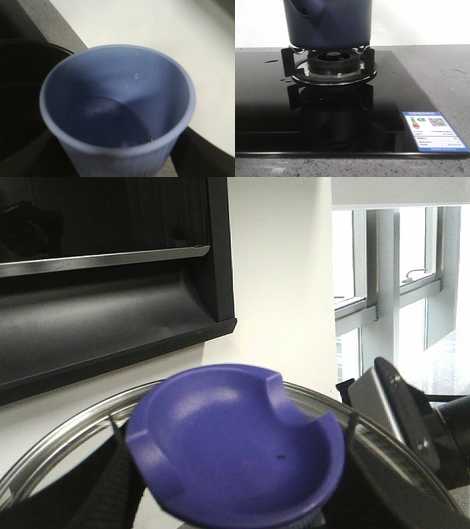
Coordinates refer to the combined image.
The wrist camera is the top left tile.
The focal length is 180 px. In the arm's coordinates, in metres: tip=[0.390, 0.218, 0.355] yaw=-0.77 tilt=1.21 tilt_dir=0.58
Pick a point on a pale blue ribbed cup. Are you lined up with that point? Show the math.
Pale blue ribbed cup: at (117, 107)
Going straight down, the gripper lands at: (102, 150)
Offset right in the image ~ 0.004 m
Offset up in the image ~ 0.029 m
Image right, in the arm's axes = (cos(yaw), sin(yaw)) = (cos(-0.77), sin(-0.77)) = (0.718, -0.696)
Image up, in the arm's axes = (-sin(yaw), cos(yaw)) = (0.696, 0.718)
Move = offset right * image right + offset up * image up = 0.004 * (0.718, -0.696) + 0.029 * (0.696, 0.718) = (0.023, 0.018) m
Target = tip + move = (0.390, 0.218) + (0.023, 0.018) = (0.413, 0.236) m
Length of the move = sqrt(0.023**2 + 0.018**2) = 0.029 m
Lined up (within 0.02 m)? 0.029 >= 0.02, so no
